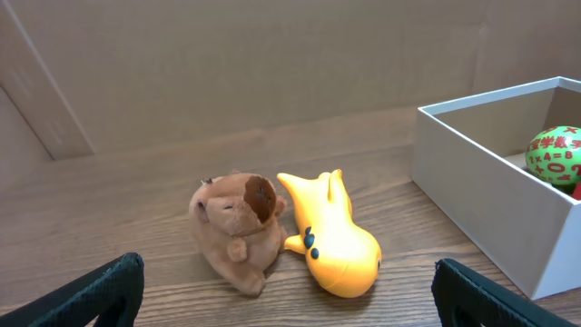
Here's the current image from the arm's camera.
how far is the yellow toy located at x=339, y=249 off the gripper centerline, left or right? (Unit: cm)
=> 3.9 right
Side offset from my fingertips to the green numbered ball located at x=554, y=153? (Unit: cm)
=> 28.0 right
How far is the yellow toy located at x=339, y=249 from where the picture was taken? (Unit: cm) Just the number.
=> 23.6
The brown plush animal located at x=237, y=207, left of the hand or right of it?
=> left
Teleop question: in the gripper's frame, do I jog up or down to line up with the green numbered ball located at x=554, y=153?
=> down
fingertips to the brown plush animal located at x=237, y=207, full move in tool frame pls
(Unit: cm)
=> 4.5 left, then 6.8 down, then 13.4 forward
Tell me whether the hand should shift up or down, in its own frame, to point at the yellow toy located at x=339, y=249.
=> down
